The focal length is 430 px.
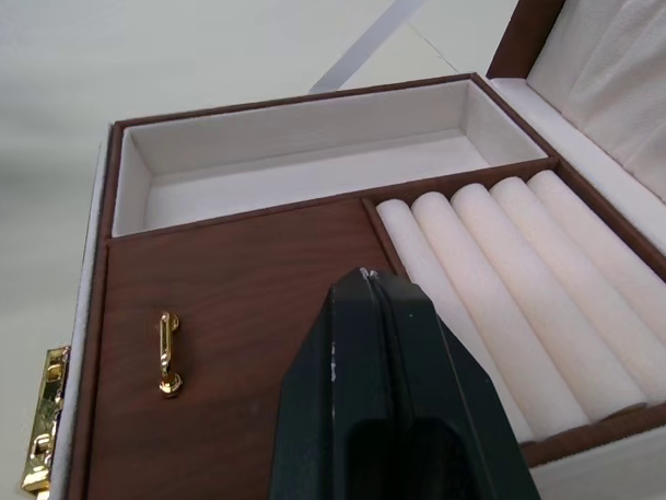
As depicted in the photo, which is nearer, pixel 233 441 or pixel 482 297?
pixel 233 441

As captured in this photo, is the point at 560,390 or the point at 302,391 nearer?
the point at 302,391

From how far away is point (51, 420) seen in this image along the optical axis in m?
0.098

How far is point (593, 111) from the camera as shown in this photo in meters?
0.163

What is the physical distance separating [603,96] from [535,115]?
0.024 meters

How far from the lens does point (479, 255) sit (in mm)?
123

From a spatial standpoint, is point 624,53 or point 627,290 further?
point 624,53

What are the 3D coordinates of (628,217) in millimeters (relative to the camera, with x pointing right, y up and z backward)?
(93, 10, -132)

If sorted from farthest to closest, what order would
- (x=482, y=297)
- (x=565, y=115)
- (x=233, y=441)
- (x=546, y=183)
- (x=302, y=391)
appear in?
1. (x=565, y=115)
2. (x=546, y=183)
3. (x=482, y=297)
4. (x=233, y=441)
5. (x=302, y=391)

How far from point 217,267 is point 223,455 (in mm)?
48

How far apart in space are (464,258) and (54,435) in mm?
111

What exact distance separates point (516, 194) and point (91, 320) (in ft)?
0.423

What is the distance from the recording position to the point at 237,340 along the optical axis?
0.101 metres

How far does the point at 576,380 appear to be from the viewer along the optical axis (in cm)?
9.8

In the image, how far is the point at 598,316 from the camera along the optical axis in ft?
0.358

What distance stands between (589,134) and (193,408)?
0.169 metres

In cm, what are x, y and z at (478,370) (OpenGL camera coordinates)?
(2.2, -1.9, -6.6)

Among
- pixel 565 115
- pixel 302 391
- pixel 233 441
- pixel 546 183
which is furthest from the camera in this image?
pixel 565 115

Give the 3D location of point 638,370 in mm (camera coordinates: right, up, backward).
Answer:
(72, -28, -99)

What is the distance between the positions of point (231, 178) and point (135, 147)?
3.9 centimetres

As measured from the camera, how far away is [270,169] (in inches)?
6.89

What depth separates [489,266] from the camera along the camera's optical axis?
0.121m

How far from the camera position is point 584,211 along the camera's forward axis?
0.131 m
